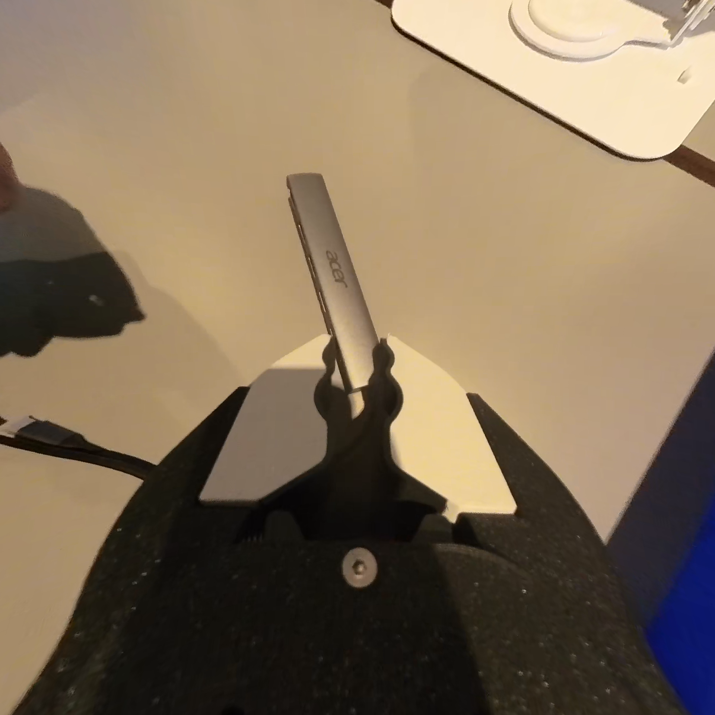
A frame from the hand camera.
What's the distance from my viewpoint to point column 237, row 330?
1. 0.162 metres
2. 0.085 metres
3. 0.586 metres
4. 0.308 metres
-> 1
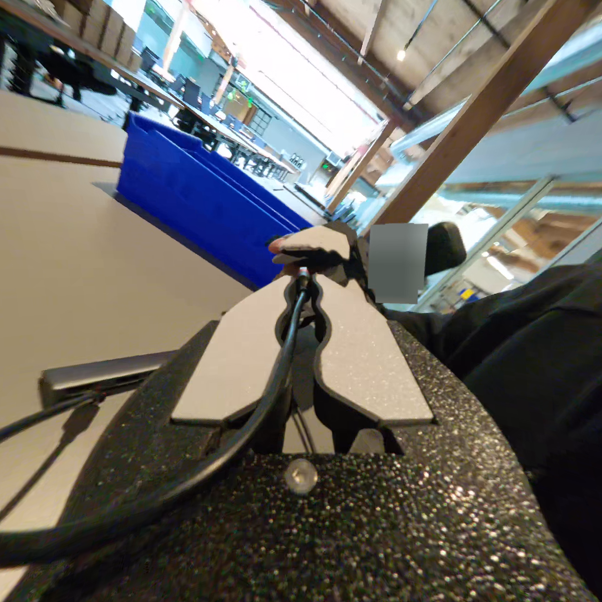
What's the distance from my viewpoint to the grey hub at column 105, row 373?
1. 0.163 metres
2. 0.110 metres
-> 1
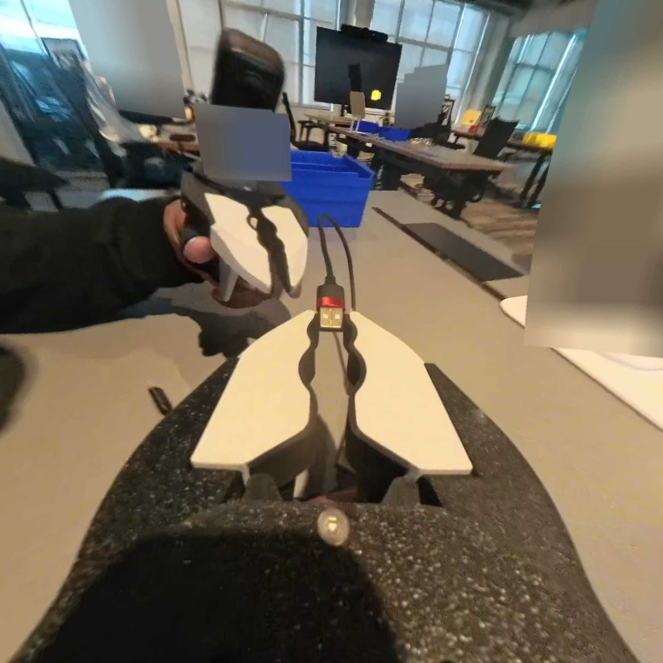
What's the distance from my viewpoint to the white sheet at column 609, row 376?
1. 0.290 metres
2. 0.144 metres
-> 1
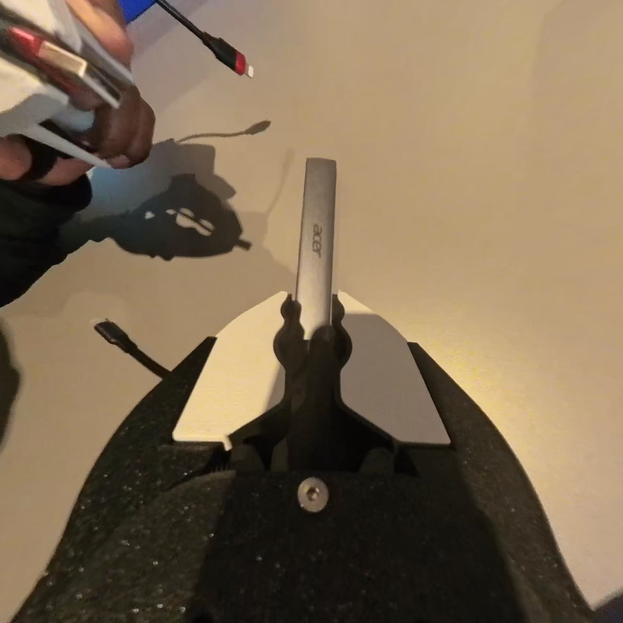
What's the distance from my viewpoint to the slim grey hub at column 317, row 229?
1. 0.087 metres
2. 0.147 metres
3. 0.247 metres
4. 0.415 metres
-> 2
